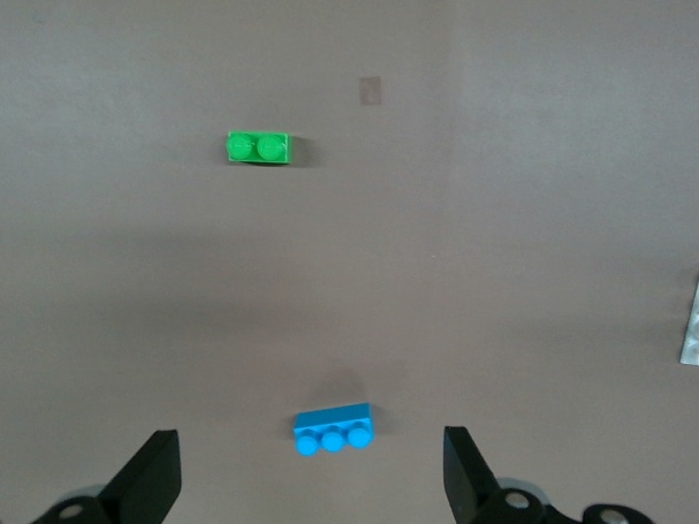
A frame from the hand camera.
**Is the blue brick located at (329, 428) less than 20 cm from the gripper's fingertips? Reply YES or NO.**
NO

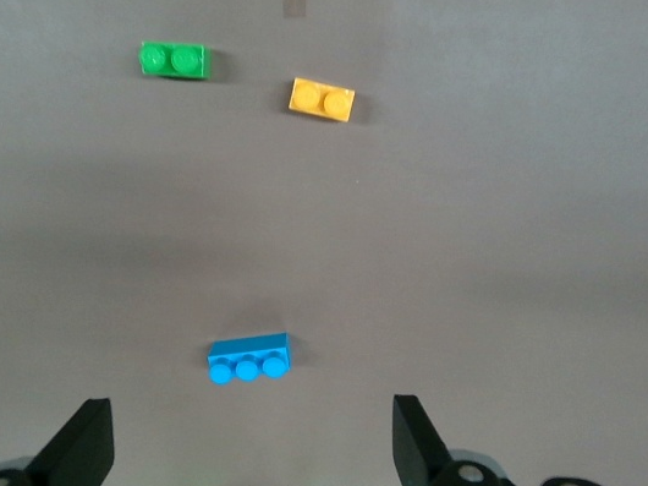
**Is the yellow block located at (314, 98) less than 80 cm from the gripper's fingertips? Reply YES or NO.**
YES

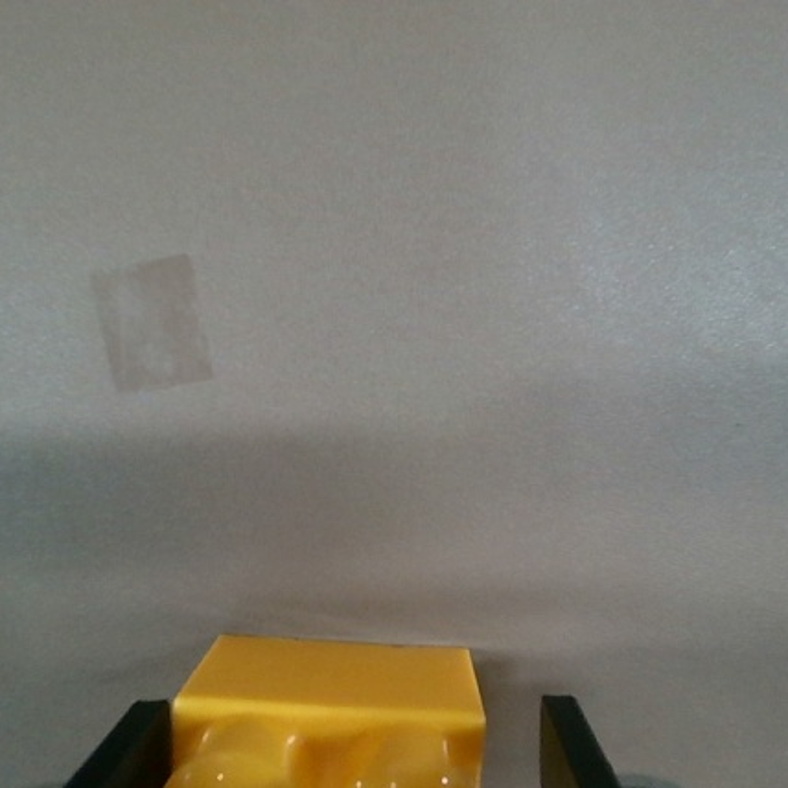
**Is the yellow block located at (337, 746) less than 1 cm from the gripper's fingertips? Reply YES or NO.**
NO

